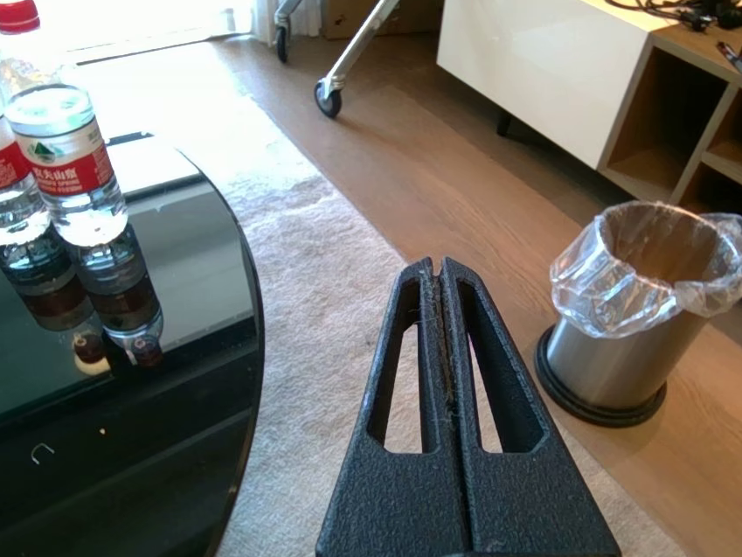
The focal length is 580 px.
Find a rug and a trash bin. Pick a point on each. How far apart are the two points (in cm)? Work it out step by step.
Rug: at (327, 261), depth ≈ 117.5 cm
Trash bin: at (621, 288), depth ≈ 73.6 cm
Gap in the image plane ≈ 42.9 cm
Depth gap = 117.5 - 73.6 = 43.9 cm
Distance = √(gap in the image plane² + depth gap²) = √(42.9² + 43.9²) = 61.4 cm
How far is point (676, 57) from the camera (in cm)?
110.9
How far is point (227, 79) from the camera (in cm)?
171.1
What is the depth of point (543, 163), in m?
1.49
